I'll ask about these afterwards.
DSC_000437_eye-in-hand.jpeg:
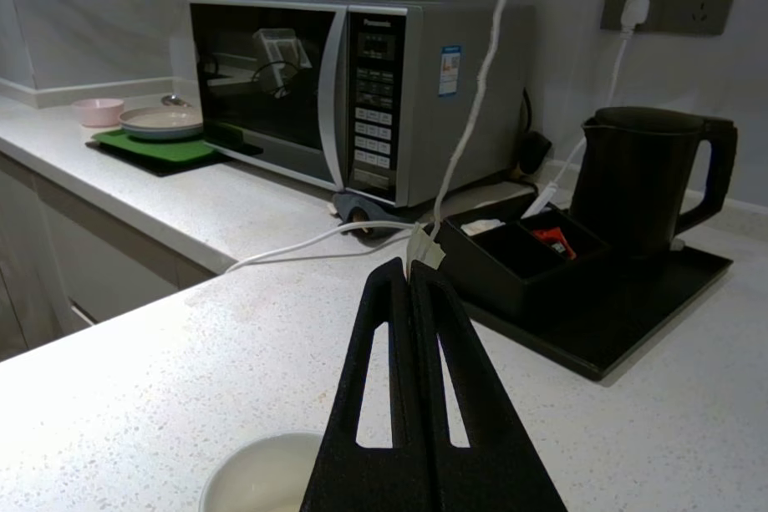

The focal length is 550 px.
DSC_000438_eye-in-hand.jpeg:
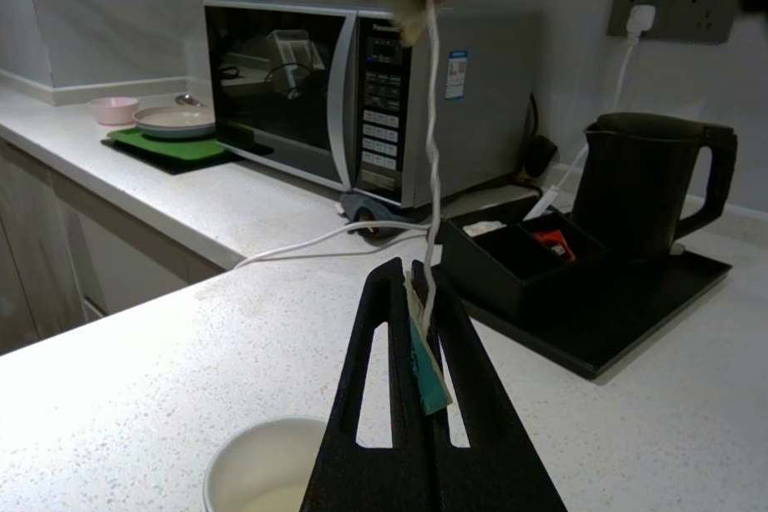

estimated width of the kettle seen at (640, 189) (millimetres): 167
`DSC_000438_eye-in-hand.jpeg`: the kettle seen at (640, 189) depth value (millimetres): 616
